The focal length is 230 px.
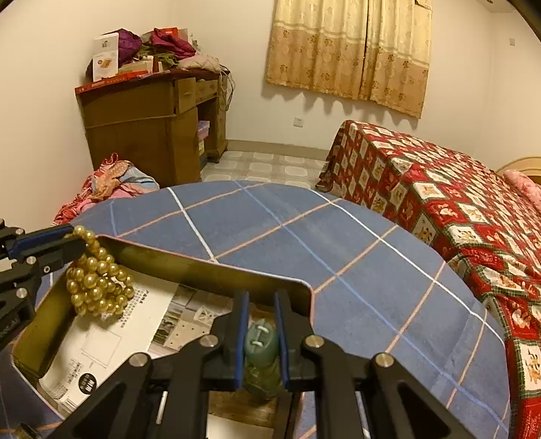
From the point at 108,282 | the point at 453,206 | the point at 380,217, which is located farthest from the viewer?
the point at 453,206

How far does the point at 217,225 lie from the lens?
0.26m

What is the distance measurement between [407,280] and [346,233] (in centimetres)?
9.6

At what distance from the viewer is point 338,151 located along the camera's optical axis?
1315mm

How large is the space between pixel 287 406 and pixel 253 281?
96 mm

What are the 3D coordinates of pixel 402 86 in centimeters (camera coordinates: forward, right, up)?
(161.4, 123.2, 125.7)

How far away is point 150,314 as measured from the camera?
0.536 ft

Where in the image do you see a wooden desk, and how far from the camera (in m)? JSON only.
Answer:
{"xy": [152, 122], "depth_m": 0.912}

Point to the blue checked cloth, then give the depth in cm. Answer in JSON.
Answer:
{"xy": [303, 238], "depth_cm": 26.2}

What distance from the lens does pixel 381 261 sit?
24.1cm

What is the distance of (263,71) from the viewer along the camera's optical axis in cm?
174.2

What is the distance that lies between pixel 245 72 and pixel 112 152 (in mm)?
1366

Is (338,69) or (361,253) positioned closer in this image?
(361,253)

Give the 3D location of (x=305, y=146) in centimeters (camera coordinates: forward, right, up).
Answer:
(217.7, 34.8, 72.8)

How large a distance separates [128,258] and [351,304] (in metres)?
0.21

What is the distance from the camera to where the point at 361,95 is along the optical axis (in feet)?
5.71

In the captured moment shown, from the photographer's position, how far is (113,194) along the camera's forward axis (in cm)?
88.7

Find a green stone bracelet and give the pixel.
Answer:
[261,352]

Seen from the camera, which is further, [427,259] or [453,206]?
[453,206]

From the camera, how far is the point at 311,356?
0.211 feet

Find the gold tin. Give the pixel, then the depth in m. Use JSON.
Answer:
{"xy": [205, 270], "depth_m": 0.169}
